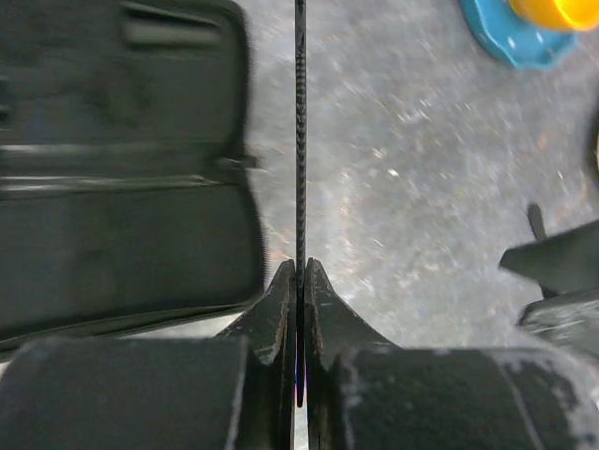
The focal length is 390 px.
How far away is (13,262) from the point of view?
22.6 centimetres

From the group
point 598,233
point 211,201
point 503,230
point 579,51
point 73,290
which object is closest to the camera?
point 598,233

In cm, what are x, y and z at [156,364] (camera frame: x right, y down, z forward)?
(-1.2, 1.2, 3.4)

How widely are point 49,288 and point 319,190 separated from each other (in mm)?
201

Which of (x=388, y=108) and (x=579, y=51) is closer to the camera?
(x=388, y=108)

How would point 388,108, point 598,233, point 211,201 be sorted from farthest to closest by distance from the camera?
point 388,108
point 211,201
point 598,233

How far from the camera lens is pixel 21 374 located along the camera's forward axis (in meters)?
0.033

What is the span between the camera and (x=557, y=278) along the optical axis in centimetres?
22.6

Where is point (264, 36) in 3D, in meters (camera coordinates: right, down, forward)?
(-0.026, -0.141, 0.294)

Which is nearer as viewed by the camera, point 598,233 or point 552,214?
point 598,233

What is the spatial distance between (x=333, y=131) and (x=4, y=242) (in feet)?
0.785

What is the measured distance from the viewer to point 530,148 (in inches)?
17.64

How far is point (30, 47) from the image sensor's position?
217 millimetres

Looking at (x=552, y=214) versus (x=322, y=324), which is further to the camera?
(x=552, y=214)

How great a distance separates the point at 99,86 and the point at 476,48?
0.352 metres

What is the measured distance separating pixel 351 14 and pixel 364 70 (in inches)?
1.83

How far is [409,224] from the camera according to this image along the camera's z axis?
1.235ft

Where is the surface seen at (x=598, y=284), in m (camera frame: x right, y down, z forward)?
(0.171, 0.034, 0.220)

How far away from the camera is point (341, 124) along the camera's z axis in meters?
0.331

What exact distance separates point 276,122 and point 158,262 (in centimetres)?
13.6

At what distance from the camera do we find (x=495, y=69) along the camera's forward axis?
1.342 feet

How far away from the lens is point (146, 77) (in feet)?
0.805

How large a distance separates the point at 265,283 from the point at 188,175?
0.093 meters
